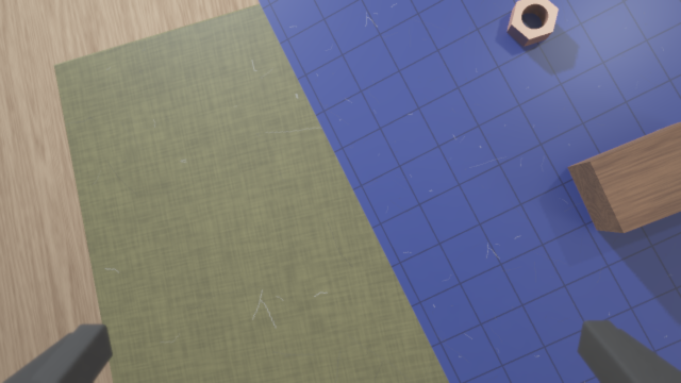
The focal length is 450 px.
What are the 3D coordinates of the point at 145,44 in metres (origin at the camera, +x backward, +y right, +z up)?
(-0.335, -0.146, 0.110)

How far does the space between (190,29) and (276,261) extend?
0.18 m

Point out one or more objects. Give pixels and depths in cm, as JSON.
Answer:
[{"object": "nut", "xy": [536, 9], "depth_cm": 29.0}, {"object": "block", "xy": [632, 181], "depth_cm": 25.2}]

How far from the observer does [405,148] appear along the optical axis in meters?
0.30

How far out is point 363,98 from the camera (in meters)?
0.31

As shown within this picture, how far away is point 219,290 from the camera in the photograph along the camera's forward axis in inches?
12.61

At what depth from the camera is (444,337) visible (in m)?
0.30

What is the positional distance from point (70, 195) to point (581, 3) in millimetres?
1323

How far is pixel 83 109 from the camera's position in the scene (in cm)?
34.0

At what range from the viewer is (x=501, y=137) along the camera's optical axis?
0.30 m

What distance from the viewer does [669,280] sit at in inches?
11.02

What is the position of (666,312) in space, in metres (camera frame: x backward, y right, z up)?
(-0.280, 0.203, -0.075)

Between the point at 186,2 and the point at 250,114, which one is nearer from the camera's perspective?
the point at 250,114

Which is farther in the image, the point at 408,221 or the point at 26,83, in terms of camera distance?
the point at 26,83

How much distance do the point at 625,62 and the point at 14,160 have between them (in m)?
1.49

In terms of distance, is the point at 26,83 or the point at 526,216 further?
the point at 26,83

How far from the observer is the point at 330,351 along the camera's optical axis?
1.010 ft

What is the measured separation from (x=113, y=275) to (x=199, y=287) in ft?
0.22
